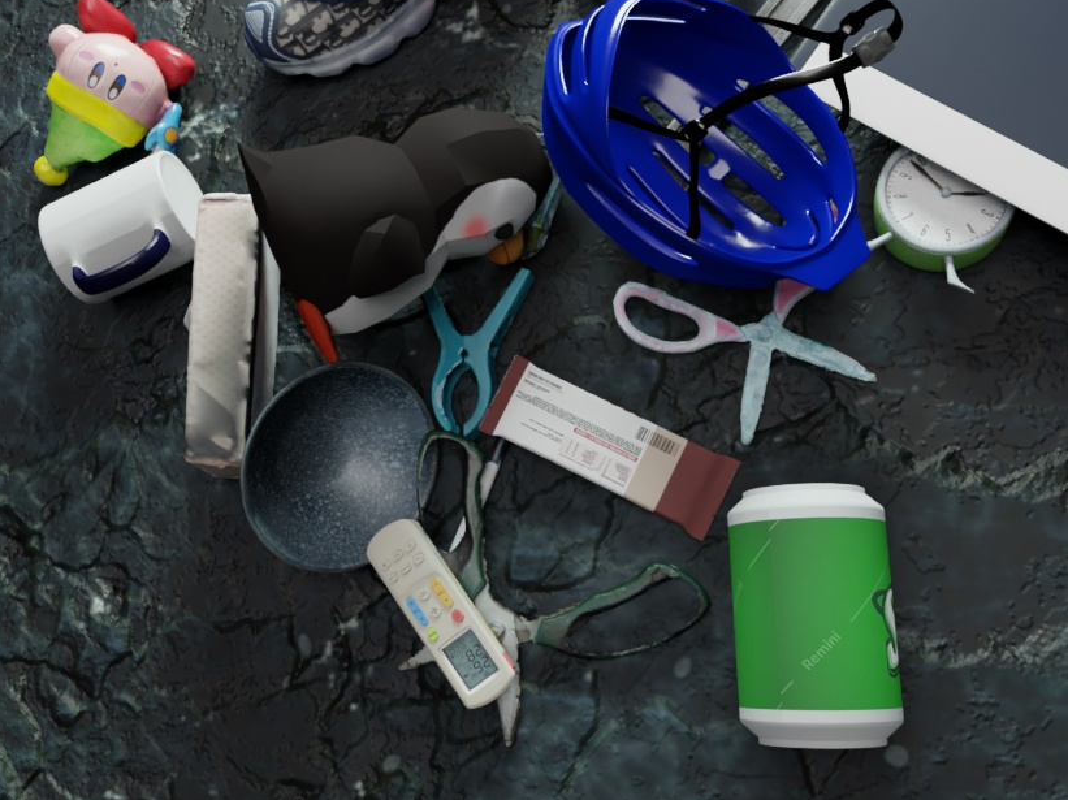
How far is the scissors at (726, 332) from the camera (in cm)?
76.5
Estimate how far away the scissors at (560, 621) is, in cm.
74.8
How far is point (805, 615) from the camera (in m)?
0.63
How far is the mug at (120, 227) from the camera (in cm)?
84.3
